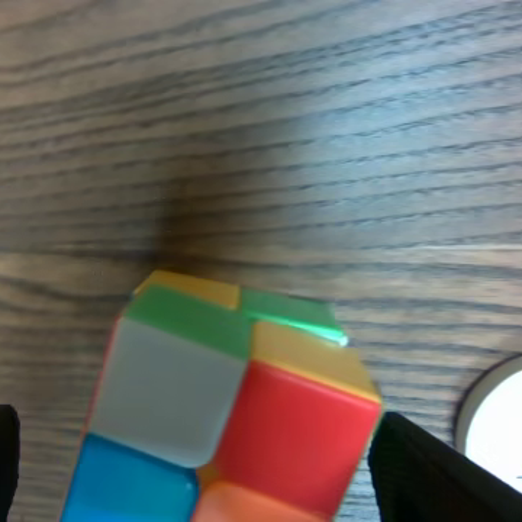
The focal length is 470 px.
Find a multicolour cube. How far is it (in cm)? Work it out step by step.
Pixel: (232, 421)
Endpoints: (98, 393), (364, 447)
Apparent size = sqrt((364 - 98)^2 + (447 - 393)^2) = 271 px
True size ≈ 4.9 cm
Depth = focal length * true size / apparent size = 470 * 4.9 / 271 = 8.5 cm
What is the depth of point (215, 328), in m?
0.095
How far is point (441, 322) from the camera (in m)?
0.125
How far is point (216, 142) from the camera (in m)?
0.124
